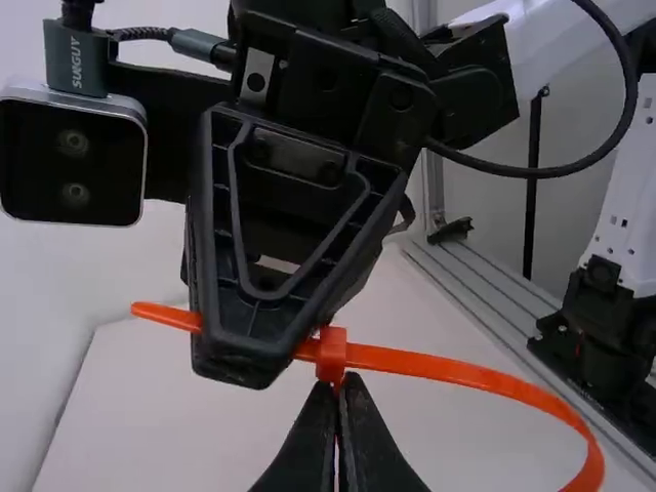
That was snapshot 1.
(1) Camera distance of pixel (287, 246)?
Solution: 13.1 cm
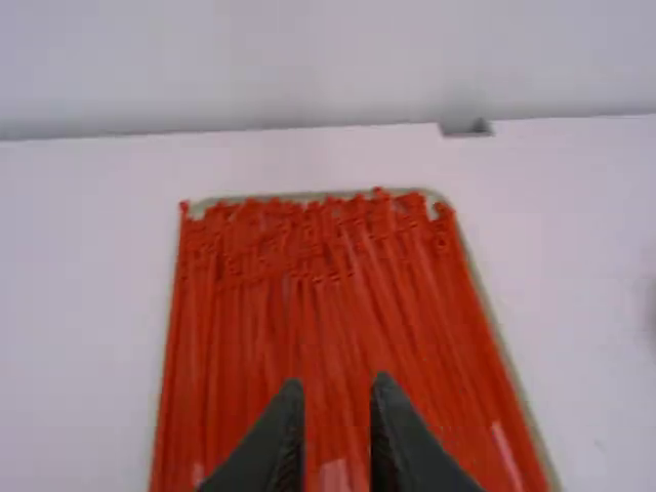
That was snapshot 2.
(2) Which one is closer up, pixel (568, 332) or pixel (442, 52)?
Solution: Pixel (568, 332)
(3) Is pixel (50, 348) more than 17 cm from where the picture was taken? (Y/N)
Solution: Y
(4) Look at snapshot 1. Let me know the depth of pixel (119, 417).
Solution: 60.1 cm
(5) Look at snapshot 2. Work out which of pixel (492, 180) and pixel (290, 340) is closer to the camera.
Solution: Pixel (290, 340)
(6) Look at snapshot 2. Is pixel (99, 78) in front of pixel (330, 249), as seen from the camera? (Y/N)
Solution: N
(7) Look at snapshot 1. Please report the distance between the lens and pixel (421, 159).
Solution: 87.6 cm
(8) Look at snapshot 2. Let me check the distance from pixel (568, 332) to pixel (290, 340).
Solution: 23.4 cm
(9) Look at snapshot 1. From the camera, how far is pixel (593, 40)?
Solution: 24.9 cm
